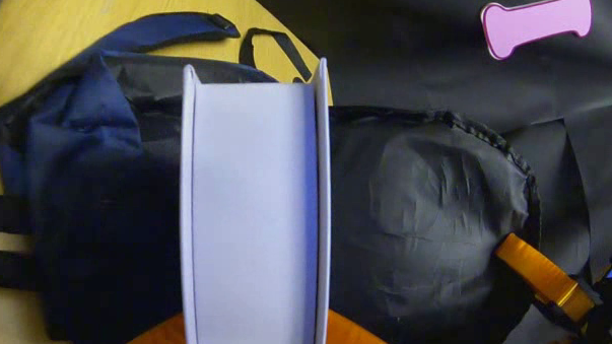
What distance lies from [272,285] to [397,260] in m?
0.17

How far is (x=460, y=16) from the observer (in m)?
0.44

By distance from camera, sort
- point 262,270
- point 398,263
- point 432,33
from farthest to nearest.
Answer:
point 432,33, point 398,263, point 262,270

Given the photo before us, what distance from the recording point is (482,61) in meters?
0.50

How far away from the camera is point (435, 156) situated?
249 mm

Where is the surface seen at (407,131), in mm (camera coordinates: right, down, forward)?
(84, -37, 252)

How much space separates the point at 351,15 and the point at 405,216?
39.8cm

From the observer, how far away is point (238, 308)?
0.09m

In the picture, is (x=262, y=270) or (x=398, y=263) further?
(x=398, y=263)

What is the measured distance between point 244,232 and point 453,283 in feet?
0.73

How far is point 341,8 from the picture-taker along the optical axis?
1.499 feet

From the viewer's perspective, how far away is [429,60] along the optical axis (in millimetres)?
517

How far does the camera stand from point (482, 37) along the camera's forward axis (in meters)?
0.46

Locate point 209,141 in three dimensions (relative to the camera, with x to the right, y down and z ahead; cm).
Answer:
(-2.9, -1.1, 9.4)

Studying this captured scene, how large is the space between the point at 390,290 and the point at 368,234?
5.5 cm

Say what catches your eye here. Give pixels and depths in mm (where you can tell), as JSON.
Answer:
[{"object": "schoolbag", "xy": [90, 210]}, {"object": "book", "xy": [255, 251], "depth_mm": 92}]

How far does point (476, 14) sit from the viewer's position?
427mm

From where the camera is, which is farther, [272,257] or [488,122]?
[488,122]
